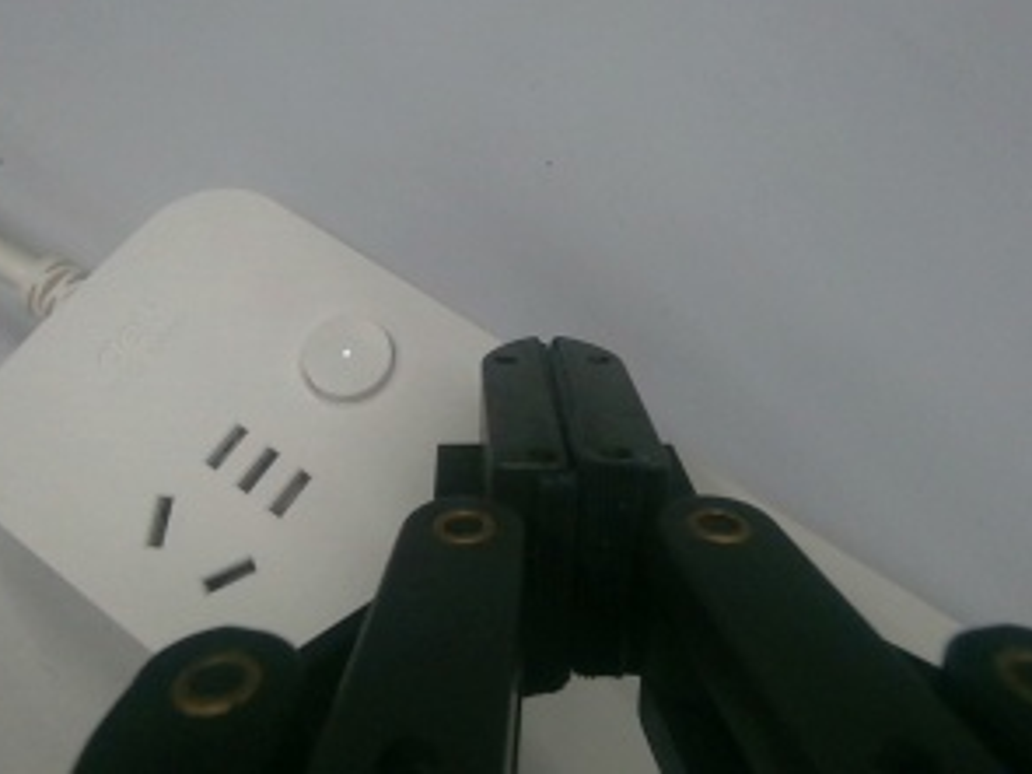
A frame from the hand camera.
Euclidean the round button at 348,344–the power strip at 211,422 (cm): 2.4
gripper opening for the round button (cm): 1.4
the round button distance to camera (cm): 12.1
